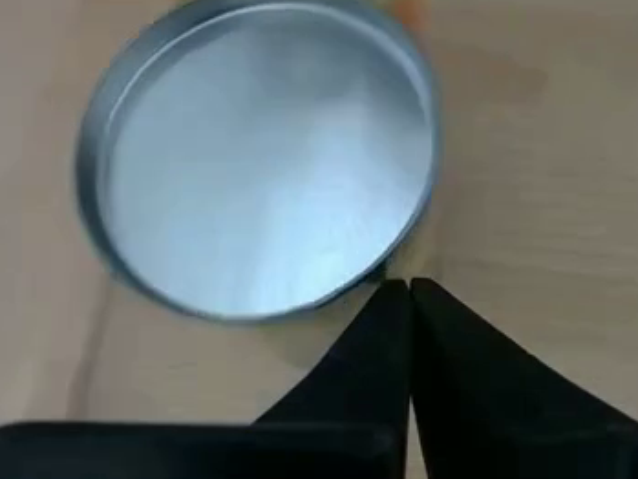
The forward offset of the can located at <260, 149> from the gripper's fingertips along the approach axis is 21 millimetres.
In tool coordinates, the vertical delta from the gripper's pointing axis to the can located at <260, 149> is 23 millimetres up.
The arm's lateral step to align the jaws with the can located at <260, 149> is 28 millimetres left.
